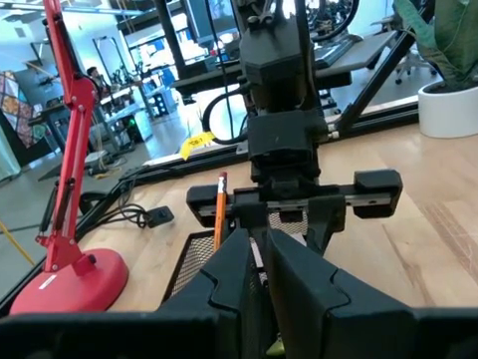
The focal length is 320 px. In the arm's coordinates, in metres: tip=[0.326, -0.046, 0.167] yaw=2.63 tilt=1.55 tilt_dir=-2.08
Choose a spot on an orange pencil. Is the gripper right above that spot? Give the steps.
Orange pencil: pixel (220, 211)
Where the gripper would land: below the image
Offset right in the image ≈ -0.028 m
Offset up in the image ≈ 0.140 m
Image right, in the arm's axes = (cos(yaw), sin(yaw)) = (cos(2.63), sin(2.63)) = (-0.872, 0.490)
Image up, in the arm's axes = (-sin(yaw), cos(yaw)) = (-0.490, -0.872)
Move = offset right × image right + offset up × image up = -0.028 × (-0.872, 0.490) + 0.140 × (-0.490, -0.872) = (-0.044, -0.136) m
Target = tip + move = (0.326, -0.046) + (-0.044, -0.136) = (0.282, -0.182) m
Length of the move = √((-0.044)² + (-0.136)²) = 0.143 m
Lined up (within 0.02 m)? 0.143 ≥ 0.02, so no
